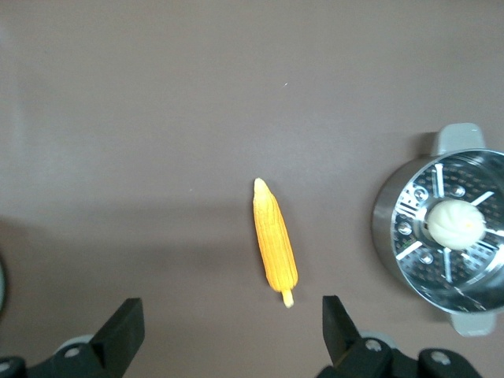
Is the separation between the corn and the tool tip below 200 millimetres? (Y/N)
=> N.
